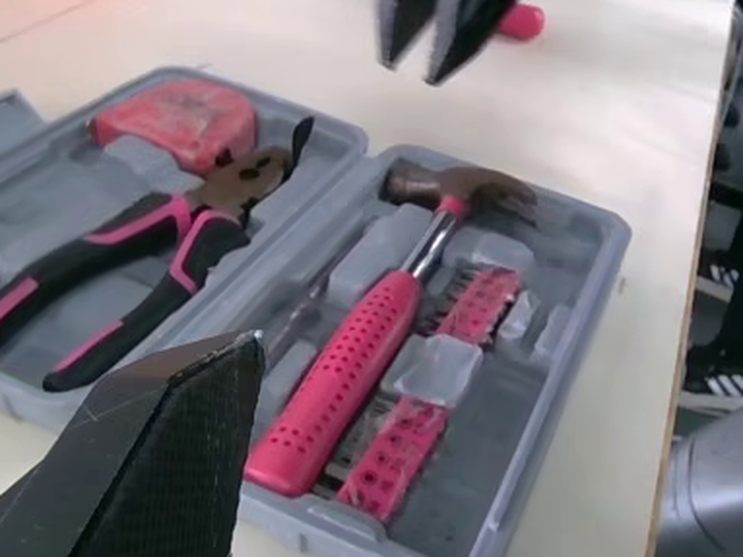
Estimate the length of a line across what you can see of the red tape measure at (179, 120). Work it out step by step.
Physical span: about 6.4 cm
Edge pixels: (116, 102), (254, 142)
Span in the image = sqrt((254 - 116)^2 + (142 - 102)^2) = 144 px
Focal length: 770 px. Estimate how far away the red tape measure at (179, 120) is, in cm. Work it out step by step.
Depth = focal length * physical span / span in the image = 770 * 6.4 / 144 = 34.2 cm
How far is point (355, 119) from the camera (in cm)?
40.4
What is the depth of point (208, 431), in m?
0.08
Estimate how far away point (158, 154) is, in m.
0.33
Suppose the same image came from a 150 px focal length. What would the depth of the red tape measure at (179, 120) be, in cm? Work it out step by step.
Depth = focal length * physical span / span in the image = 150 * 6.4 / 144 = 6.7 cm
